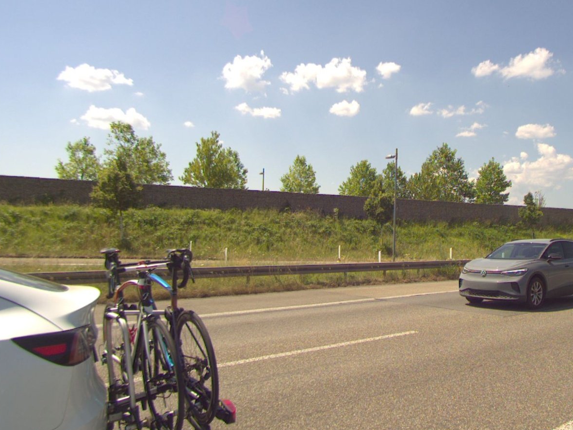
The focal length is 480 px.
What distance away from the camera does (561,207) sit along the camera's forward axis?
54346 millimetres

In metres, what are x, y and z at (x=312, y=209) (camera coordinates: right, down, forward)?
(2.31, -0.47, 41.38)

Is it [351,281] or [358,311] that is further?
[351,281]

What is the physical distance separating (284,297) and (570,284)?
7.32 meters

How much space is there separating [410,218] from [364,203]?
532 centimetres

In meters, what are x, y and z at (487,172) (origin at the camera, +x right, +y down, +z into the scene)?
(26.87, -5.54, 62.04)

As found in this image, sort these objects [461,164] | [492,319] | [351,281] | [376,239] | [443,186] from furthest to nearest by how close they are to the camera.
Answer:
1. [461,164]
2. [443,186]
3. [376,239]
4. [351,281]
5. [492,319]

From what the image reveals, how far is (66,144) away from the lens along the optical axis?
5750cm

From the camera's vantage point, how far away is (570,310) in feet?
32.0

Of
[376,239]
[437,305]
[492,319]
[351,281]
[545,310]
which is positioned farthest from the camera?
[376,239]

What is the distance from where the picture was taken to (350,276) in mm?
19440

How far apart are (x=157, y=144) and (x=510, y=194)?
45.4 meters

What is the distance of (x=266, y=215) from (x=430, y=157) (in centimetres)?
2756

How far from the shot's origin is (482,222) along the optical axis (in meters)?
48.2

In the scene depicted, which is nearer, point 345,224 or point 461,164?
point 345,224

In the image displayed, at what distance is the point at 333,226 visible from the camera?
4003cm

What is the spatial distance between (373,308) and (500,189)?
188 feet

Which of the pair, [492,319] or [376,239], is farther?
[376,239]

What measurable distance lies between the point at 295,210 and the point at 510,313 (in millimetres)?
31345

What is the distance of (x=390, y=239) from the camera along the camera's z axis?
40.9 meters

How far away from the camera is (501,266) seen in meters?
10.7

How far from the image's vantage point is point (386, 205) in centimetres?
3763

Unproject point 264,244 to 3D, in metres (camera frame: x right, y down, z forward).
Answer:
(-1.49, 2.05, 34.82)
